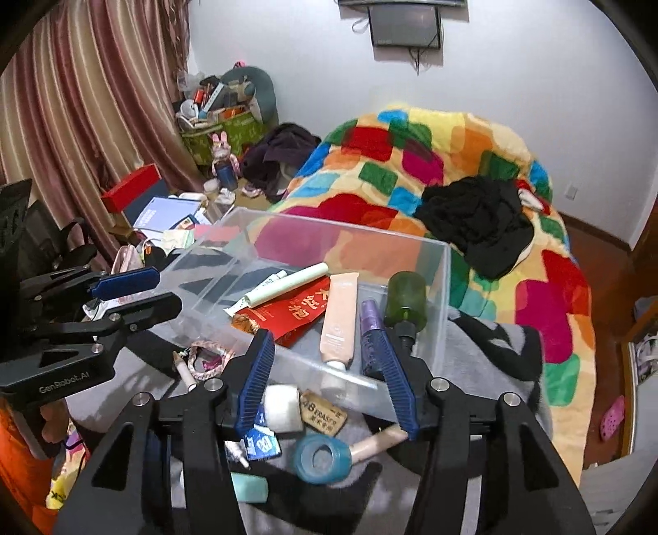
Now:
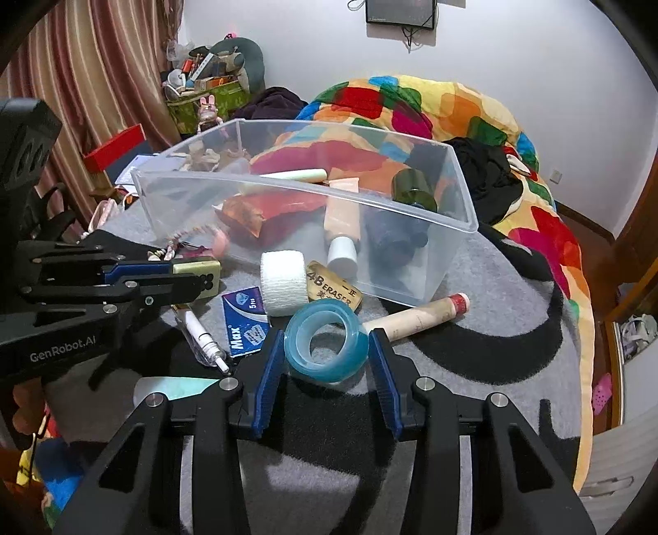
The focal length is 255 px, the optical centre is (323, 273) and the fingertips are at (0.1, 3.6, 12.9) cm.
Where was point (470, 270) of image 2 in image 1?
[452, 375]
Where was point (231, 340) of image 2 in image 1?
[247, 447]
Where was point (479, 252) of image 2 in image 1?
[463, 358]
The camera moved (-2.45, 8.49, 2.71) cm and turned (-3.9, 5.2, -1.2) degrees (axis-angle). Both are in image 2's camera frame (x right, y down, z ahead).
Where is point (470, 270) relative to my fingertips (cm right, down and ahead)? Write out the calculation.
Match in image 1: (452, 375)
Lens distortion: too large to triangulate
Depth ≈ 18.6 cm
Right of the camera ≈ 12.2 cm
Down from the camera ≈ -0.3 cm
Offset = (right, down, depth) - fingertips = (12.2, -0.3, 18.6) - (0.1, 3.6, 12.9) = (12.1, -3.9, 5.7) cm
Between the fingers? no
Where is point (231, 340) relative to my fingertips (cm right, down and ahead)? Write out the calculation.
Match in image 1: (247, 447)
Lens distortion: too large to triangulate
Depth ≈ 13.3 cm
Right of the camera ≈ -5.1 cm
Down from the camera ≈ 3.8 cm
Offset = (right, down, depth) - fingertips = (-5.1, 3.8, 13.3) - (0.1, 3.6, 12.9) = (-5.2, 0.2, 0.4) cm
Between the fingers? no
